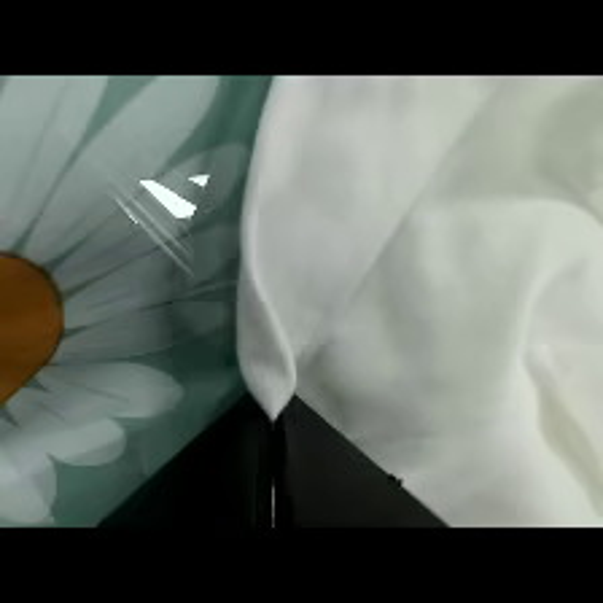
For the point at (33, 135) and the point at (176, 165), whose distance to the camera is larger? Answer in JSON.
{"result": "point at (176, 165)"}

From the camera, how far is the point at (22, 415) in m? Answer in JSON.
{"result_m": 0.125}

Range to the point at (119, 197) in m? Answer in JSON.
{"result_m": 0.113}

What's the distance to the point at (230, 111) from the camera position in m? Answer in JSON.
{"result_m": 0.117}

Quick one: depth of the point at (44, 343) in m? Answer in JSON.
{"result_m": 0.120}

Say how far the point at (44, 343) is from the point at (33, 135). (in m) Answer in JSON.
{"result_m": 0.041}

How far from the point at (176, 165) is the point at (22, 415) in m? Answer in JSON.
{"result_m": 0.057}

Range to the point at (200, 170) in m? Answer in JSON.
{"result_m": 0.120}

